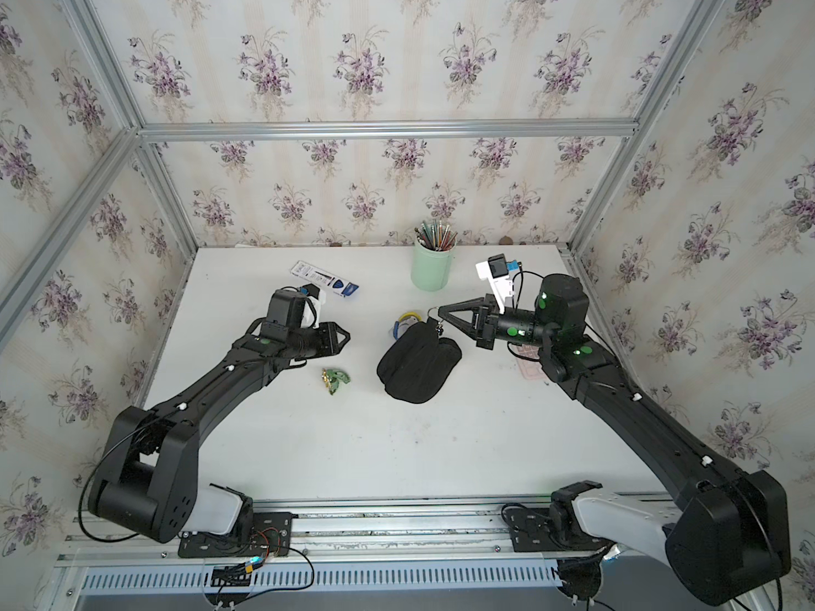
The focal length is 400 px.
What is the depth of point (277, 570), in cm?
71.8
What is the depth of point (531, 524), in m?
0.752
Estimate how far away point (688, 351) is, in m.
0.865
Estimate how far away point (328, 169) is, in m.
1.090
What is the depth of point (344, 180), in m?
1.112
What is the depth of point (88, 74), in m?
0.819
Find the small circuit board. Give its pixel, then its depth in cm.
(238, 574), 72.4 cm
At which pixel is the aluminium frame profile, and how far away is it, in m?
(143, 130), 0.950 m
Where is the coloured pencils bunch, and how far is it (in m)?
(438, 237), 1.071 m
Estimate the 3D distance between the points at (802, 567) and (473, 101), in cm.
103.6
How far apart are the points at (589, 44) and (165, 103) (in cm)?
94.9
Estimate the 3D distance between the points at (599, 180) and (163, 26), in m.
1.103
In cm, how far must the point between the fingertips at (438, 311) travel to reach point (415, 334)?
6.8
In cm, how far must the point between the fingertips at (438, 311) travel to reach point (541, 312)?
17.2
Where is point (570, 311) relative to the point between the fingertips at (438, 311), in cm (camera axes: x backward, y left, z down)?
14.1, -16.3, -1.1
